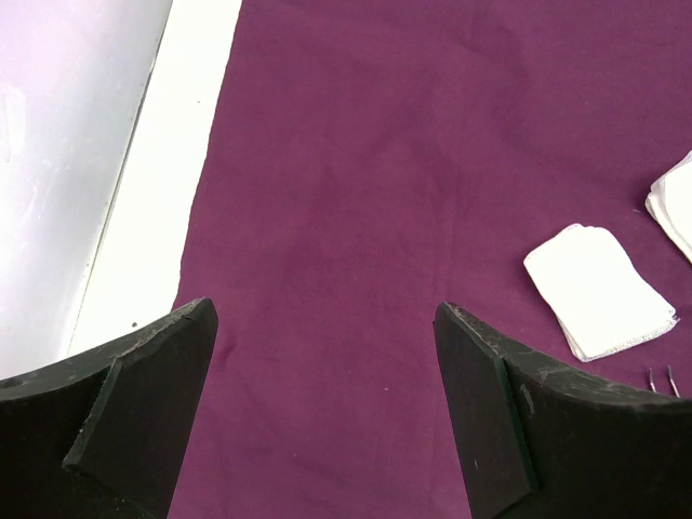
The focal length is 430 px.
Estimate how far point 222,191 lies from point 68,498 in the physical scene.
26.6 centimetres

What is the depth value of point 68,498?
7.4 centimetres

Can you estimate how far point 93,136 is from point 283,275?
22.3 centimetres

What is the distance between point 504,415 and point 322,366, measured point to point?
19.5 centimetres

